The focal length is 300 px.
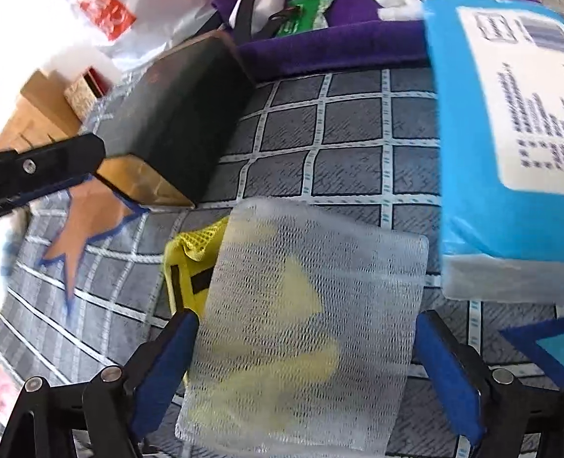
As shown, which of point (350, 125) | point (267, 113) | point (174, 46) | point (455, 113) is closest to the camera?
point (455, 113)

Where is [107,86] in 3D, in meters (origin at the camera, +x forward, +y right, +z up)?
(0.682, -0.501, 0.399)

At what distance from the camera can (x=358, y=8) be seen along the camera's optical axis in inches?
9.19

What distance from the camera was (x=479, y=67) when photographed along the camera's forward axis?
0.085 m

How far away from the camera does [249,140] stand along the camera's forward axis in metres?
0.203

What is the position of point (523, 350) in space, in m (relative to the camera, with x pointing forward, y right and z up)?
(0.084, 0.094, -0.049)

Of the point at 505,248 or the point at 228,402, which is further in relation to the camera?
the point at 228,402

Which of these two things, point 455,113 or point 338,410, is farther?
point 338,410

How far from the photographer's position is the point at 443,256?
7.3 cm

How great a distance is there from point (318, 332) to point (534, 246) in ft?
0.280

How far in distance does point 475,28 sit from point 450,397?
0.149 metres

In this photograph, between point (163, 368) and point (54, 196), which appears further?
point (54, 196)

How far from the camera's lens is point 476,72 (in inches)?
3.32

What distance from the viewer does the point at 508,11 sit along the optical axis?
0.296 feet

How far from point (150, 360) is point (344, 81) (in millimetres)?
199

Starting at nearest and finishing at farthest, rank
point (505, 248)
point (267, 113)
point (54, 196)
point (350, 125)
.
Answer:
point (505, 248) → point (350, 125) → point (267, 113) → point (54, 196)

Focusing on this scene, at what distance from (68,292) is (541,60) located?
356mm

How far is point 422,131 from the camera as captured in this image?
150mm

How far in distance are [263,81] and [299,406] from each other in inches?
8.89

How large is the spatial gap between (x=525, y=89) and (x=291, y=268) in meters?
0.117

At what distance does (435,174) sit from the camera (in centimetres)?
13.6

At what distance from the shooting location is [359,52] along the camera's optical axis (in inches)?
6.94

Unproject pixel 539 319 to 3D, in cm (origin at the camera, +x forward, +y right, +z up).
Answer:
(8.6, 10.4, -3.8)
